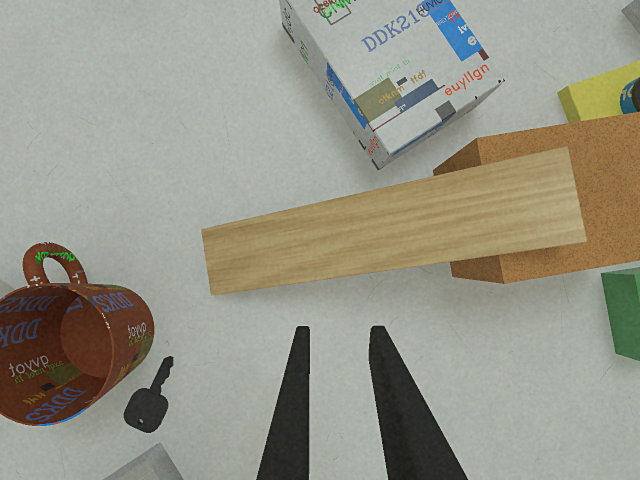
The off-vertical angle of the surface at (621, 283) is 0°.
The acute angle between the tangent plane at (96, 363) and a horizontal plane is 0°.
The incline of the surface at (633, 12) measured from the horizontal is 90°.
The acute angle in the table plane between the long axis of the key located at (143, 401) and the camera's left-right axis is 65°.
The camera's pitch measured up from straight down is 3°.
